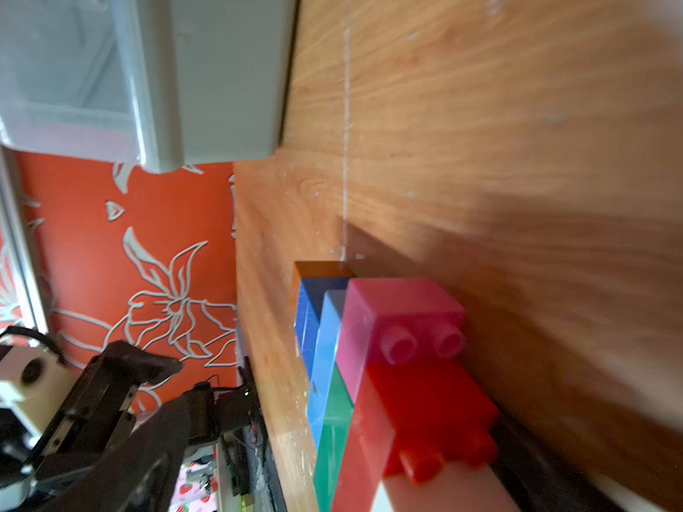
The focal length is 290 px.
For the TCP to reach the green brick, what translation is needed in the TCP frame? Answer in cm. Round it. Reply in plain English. Seen from the gripper's frame, the fingertips reach the green brick by moving 0 cm to the left, 2 cm down and 0 cm forward.
